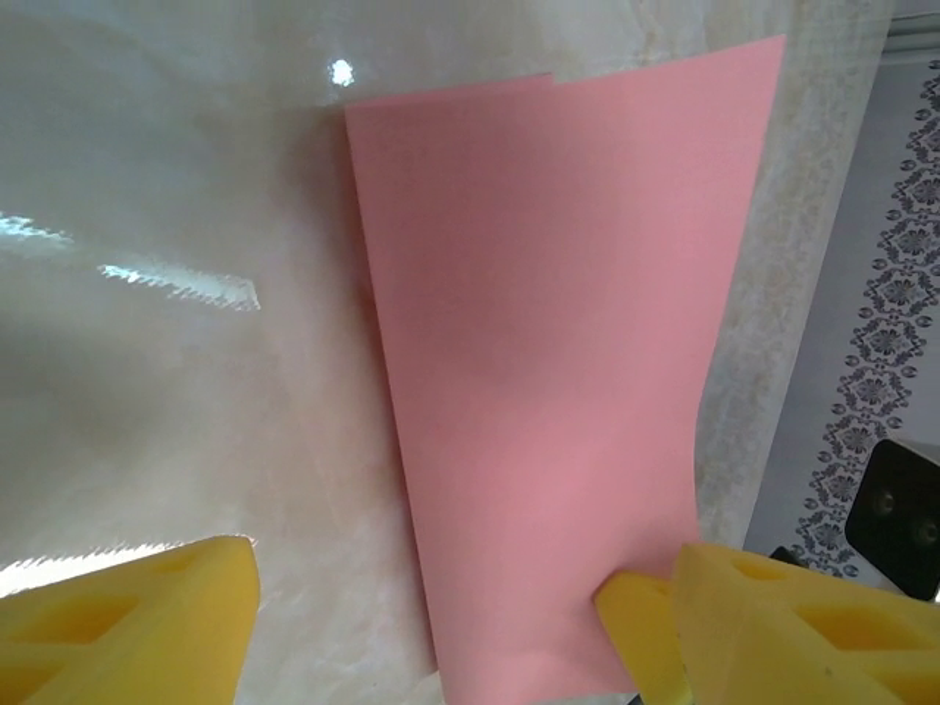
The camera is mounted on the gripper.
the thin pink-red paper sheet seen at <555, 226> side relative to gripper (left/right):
right
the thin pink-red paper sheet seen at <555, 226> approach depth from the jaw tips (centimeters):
5.8
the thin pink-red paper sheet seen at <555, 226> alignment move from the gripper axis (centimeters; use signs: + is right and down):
2.0, -4.2
